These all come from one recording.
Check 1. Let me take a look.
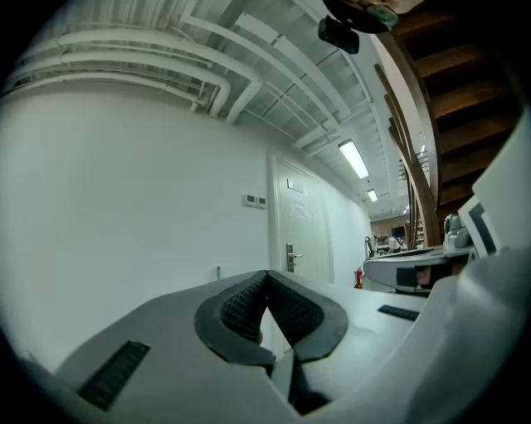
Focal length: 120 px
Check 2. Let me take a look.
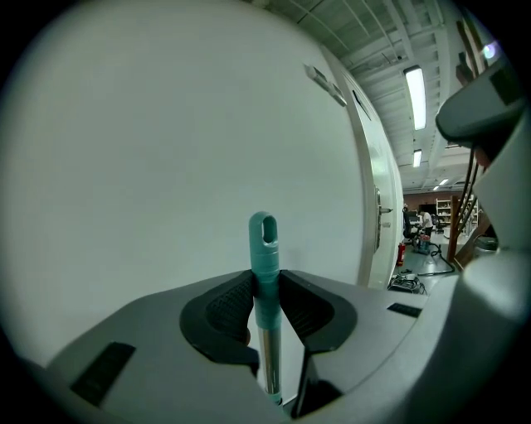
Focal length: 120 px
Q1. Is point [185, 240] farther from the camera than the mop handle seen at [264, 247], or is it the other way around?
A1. point [185, 240]

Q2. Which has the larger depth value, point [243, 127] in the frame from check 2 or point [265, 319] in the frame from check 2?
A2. point [243, 127] in the frame from check 2

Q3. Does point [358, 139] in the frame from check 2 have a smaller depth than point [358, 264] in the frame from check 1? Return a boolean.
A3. true

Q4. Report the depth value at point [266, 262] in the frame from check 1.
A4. 1.00 m

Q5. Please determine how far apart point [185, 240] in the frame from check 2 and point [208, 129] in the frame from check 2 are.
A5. 0.13 m

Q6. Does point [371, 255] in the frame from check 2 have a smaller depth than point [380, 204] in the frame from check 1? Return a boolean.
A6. true

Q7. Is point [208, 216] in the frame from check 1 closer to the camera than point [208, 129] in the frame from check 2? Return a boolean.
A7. false

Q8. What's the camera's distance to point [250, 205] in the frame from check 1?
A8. 1.01 m

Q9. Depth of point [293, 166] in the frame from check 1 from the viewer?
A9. 1.57 m

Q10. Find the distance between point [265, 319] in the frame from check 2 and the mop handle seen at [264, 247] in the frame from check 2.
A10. 0.07 m

